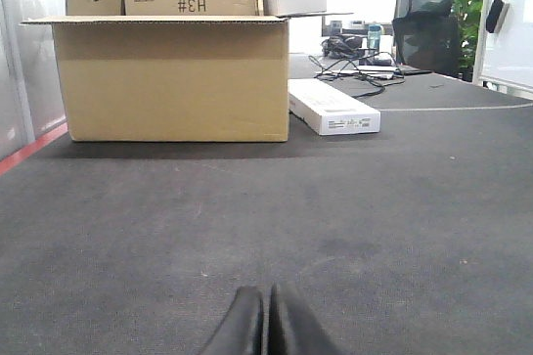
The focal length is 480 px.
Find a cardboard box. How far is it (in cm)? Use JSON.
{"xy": [150, 78], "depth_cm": 94.5}
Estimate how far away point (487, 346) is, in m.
0.390
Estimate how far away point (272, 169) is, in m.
0.831
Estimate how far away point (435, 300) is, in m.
0.450
